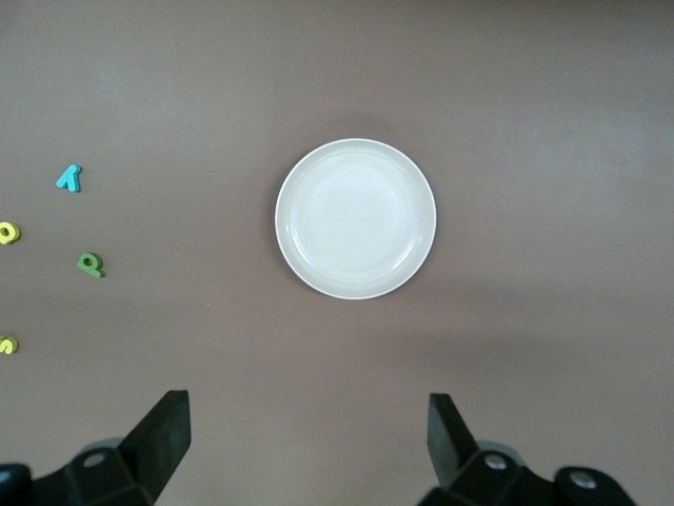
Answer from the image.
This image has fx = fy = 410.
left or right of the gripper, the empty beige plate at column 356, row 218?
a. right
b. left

a

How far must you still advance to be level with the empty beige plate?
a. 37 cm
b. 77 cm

a

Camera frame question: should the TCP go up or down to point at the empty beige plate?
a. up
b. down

a

